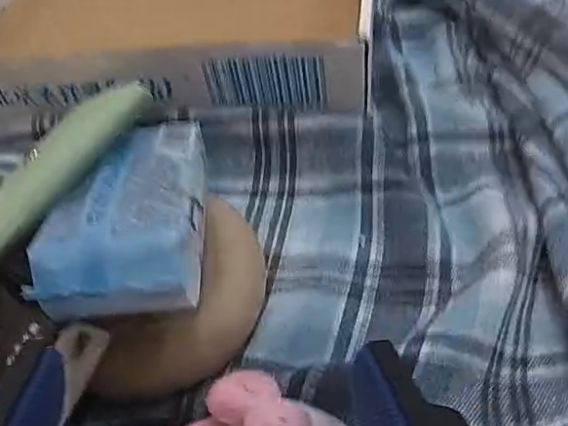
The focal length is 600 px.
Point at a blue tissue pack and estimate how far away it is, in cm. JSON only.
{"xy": [119, 248], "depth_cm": 14.5}
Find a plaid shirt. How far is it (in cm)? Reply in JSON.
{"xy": [525, 213], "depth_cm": 18.2}
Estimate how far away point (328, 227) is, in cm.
20.6
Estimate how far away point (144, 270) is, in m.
0.143
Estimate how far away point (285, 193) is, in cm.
22.0
